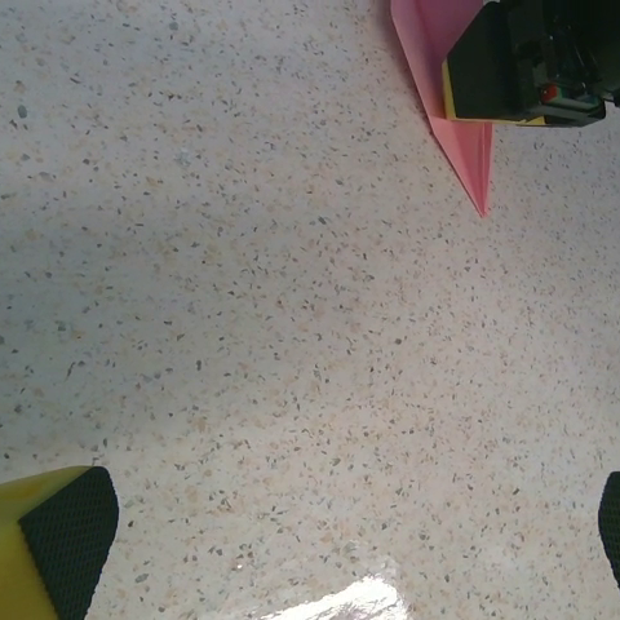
| fingertip distance (the pink-red paper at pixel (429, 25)) | 317 mm |
